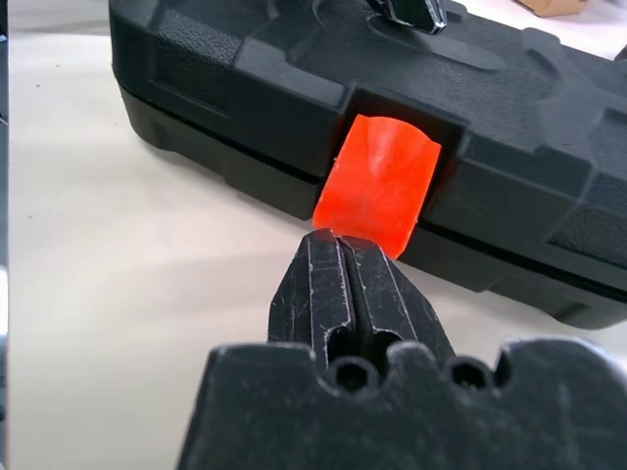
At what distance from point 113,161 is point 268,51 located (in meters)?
0.092

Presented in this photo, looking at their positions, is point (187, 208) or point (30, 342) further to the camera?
point (187, 208)

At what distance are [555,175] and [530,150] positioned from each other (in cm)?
1.1

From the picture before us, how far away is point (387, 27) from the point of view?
6.16 inches

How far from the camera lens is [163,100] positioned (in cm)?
14.4

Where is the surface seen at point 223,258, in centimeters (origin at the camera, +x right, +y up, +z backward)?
(-3.3, -1.0, -15.2)

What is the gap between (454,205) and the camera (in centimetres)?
12.9

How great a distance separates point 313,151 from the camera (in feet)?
0.442

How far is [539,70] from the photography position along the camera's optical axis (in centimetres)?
15.8

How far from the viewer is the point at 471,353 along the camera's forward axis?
0.142 m

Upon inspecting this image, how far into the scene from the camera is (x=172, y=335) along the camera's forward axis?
129 millimetres

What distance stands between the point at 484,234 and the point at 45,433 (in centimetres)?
14.7

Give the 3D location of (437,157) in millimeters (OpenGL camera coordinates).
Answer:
(41, 24, -123)

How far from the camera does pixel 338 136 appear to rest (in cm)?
12.9

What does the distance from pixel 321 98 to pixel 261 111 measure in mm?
22

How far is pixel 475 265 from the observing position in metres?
0.146

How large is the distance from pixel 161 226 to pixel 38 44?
157 mm

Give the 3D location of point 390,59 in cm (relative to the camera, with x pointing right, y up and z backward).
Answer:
(3.0, 6.3, -13.9)

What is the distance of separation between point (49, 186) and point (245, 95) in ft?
0.308

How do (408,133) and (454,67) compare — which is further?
(454,67)

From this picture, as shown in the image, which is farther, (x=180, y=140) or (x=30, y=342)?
(x=180, y=140)
